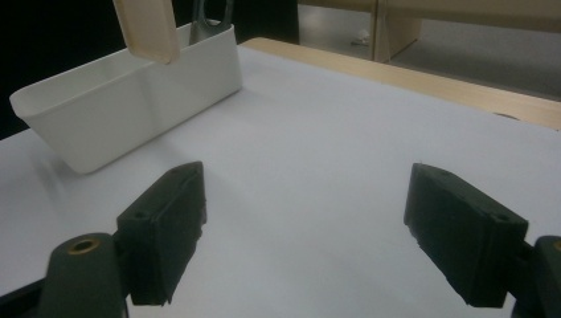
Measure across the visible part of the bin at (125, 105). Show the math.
Real size ≈ 25.6 cm
Opposite edges: (40, 136), (238, 59)
Size in pixels = √((238 - 40)² + (136 - 59)²) = 212 px
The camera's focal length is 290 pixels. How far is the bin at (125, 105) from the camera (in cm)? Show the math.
Depth = focal length · real size / size in pixels = 290 · 25.6 / 212 = 35.0 cm
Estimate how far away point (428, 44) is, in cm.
202.4
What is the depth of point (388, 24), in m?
1.756
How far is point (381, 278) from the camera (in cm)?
21.0
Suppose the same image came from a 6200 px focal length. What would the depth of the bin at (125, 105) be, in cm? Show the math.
Depth = focal length · real size / size in pixels = 6200 · 25.6 / 212 = 748.7 cm
